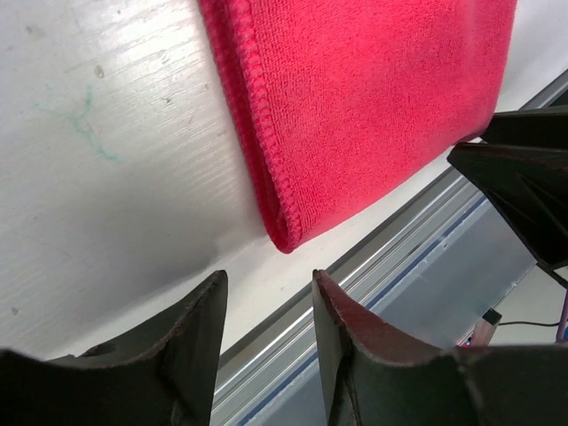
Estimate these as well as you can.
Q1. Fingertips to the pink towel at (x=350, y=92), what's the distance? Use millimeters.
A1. 80 millimeters

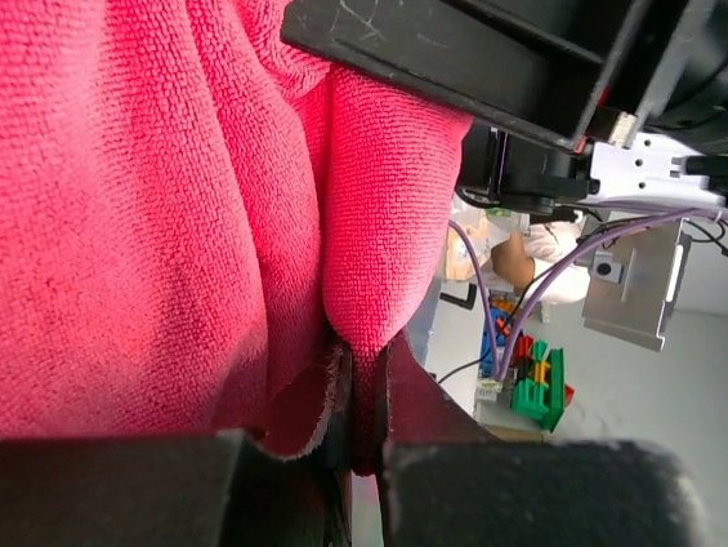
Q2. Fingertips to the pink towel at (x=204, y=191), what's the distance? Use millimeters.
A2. 67 millimeters

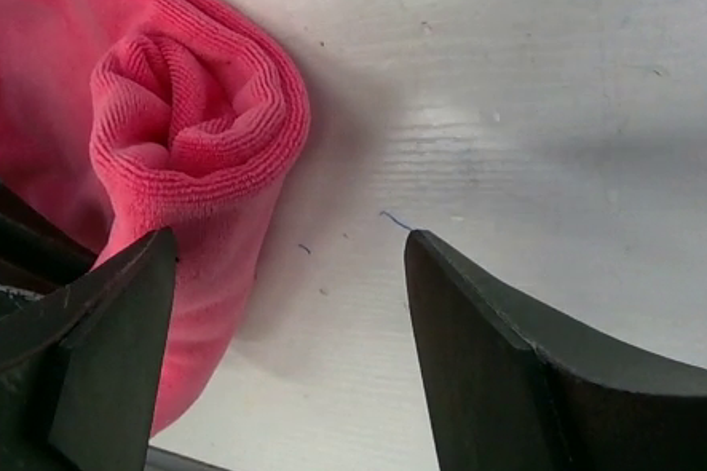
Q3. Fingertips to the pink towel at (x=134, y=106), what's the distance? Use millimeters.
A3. 75 millimeters

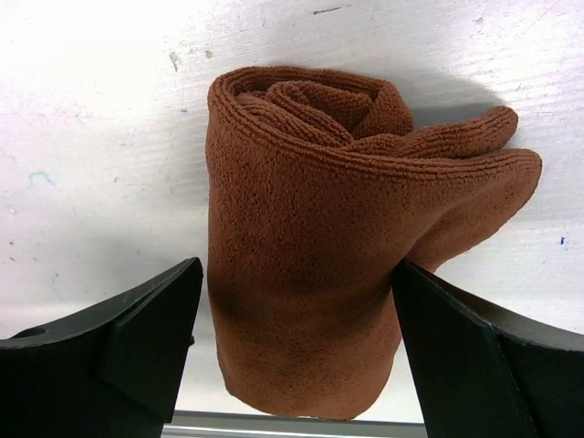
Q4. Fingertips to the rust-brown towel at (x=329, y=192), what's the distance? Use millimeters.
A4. 53 millimeters

